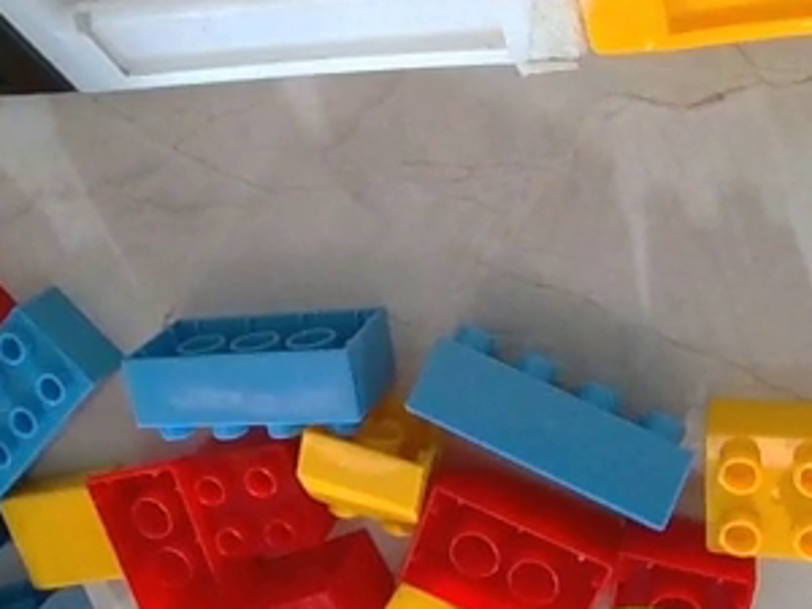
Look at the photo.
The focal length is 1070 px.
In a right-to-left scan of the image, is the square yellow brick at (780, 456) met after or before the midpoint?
before

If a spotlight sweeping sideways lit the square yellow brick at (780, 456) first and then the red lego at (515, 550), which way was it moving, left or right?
left

